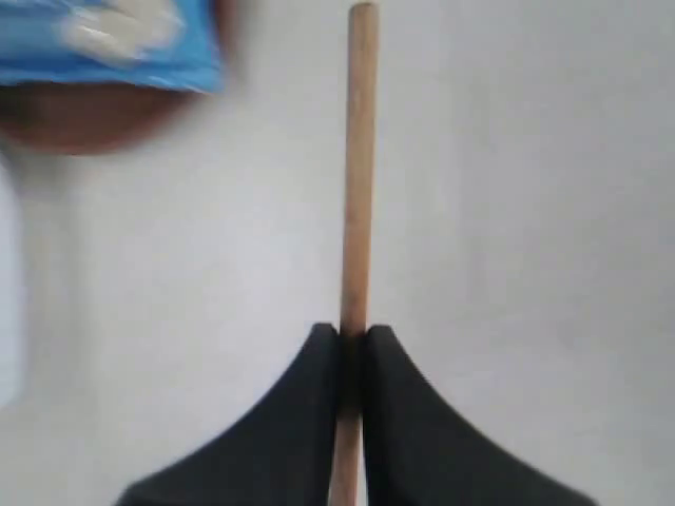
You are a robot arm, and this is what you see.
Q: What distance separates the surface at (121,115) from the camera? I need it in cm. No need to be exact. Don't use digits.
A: twenty-three centimetres
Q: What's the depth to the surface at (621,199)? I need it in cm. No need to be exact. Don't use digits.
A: twenty-one centimetres
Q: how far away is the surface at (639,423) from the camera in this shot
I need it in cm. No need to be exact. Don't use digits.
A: twenty-two centimetres
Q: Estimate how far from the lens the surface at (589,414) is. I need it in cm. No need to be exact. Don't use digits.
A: twenty-two centimetres
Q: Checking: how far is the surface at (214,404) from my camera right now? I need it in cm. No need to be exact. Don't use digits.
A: twenty-four centimetres
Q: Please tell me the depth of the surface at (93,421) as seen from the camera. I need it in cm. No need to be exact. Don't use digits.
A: twenty-five centimetres
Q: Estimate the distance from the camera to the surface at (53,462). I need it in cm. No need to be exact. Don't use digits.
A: twenty-six centimetres
